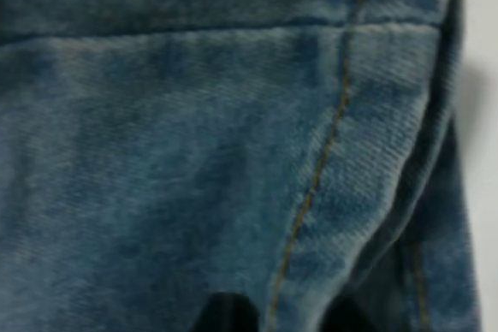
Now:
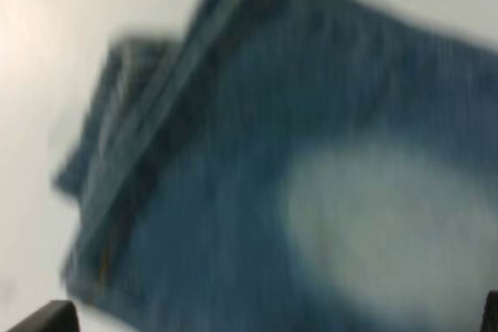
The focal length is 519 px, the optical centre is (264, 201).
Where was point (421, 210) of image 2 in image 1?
out of view
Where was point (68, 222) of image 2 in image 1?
out of view
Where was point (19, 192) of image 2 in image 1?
out of view
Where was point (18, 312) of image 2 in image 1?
out of view
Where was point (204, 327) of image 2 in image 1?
out of view
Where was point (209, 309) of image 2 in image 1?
out of view
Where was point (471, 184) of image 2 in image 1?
out of view
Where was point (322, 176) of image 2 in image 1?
out of view
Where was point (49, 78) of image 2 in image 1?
out of view
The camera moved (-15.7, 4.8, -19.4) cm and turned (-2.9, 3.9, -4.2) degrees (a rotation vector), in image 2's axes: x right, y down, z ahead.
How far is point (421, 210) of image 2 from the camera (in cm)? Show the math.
In image 1: out of view, so can't triangulate
Depth ≈ 30.6 cm
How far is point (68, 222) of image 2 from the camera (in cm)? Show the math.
In image 1: out of view, so can't triangulate
Depth ≈ 28.5 cm
